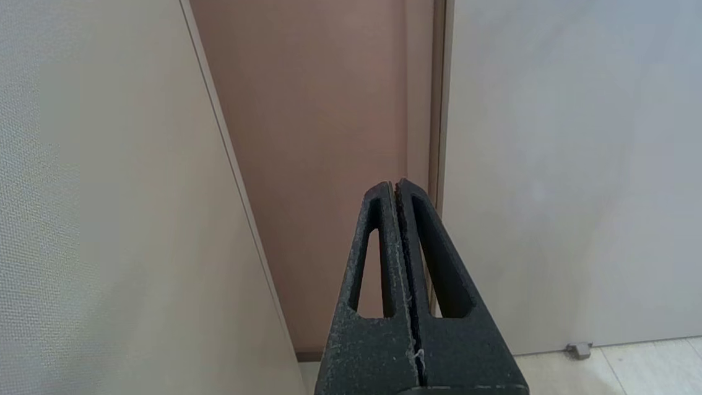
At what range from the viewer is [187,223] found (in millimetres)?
374

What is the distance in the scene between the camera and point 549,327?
79.5 cm

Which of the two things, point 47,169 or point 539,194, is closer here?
point 47,169

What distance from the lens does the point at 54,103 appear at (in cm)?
22.9

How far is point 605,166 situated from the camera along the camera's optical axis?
22.88 inches

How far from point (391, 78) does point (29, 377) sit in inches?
19.44

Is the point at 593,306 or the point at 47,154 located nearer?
the point at 47,154

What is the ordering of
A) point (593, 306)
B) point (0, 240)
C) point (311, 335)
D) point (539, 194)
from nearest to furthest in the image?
point (0, 240) → point (539, 194) → point (593, 306) → point (311, 335)

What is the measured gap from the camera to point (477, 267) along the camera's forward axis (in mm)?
695

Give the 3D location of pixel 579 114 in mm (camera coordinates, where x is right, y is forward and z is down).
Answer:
(306, 535, -111)

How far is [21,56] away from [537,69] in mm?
503

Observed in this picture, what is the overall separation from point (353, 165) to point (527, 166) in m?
0.259

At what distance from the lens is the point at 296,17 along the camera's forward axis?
52.6 cm

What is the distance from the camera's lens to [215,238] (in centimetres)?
43.7

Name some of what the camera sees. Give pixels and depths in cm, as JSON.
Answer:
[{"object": "door stop", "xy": [579, 350], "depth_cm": 82.7}]

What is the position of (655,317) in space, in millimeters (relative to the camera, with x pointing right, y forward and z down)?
(612, 783, 242)

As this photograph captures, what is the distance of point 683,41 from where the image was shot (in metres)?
0.482

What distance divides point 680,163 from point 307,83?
554 millimetres
